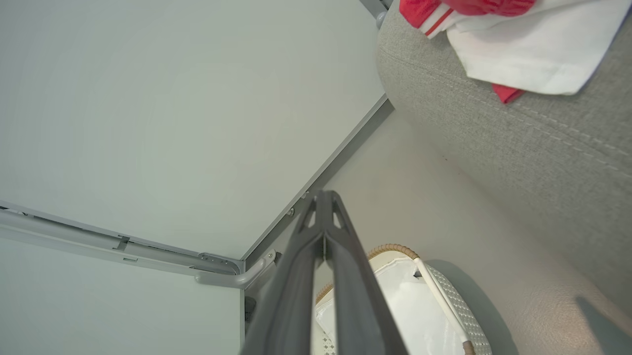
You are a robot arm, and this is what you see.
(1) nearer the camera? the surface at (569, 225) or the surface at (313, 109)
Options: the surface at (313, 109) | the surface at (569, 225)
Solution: the surface at (569, 225)
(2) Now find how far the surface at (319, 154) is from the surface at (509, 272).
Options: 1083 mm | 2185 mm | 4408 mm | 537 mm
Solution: 537 mm
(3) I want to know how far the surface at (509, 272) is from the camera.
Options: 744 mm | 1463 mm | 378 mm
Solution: 378 mm
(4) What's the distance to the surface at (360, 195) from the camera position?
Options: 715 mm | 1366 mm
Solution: 715 mm
